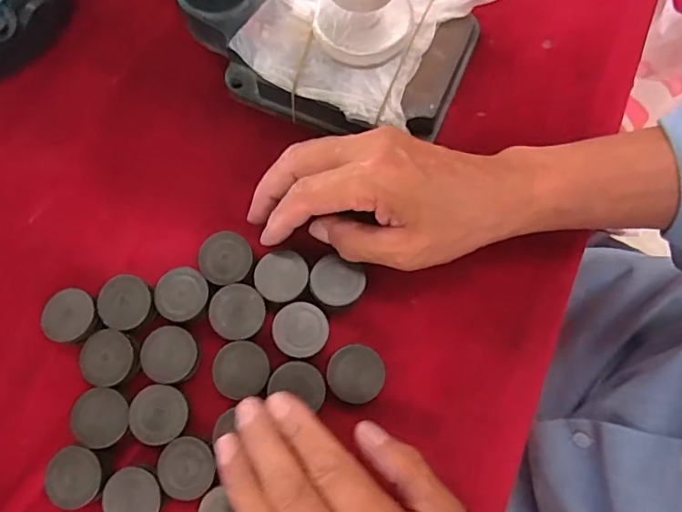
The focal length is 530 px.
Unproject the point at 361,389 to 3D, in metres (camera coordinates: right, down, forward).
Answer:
(0.011, 0.076, 0.299)

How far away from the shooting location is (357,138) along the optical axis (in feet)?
0.95

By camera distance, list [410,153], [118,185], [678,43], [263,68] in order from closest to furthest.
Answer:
[410,153], [263,68], [118,185], [678,43]

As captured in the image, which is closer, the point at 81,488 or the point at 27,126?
the point at 81,488

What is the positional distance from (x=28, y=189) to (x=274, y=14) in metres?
0.20

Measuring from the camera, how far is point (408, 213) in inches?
10.88

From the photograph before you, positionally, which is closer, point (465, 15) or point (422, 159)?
point (422, 159)

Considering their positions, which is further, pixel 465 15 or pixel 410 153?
pixel 465 15

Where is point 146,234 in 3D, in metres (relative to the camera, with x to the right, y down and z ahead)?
(-0.127, -0.014, 0.341)

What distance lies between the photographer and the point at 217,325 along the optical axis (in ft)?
1.01

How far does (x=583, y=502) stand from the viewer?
0.36 m

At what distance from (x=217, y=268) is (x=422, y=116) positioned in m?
0.16

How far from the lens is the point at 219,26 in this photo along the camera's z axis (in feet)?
1.14

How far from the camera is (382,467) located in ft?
0.89

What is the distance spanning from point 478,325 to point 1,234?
313mm

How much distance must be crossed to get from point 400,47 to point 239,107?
0.12 meters

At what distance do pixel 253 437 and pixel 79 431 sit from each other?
0.11 metres

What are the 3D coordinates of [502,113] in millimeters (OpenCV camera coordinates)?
(108, -96, 357)

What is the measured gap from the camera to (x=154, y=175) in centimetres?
35.1

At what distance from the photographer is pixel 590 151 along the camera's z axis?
0.30 meters

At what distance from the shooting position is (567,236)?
0.31 metres

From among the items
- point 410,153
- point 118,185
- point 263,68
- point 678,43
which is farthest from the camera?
point 678,43

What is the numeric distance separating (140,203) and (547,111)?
0.28 meters
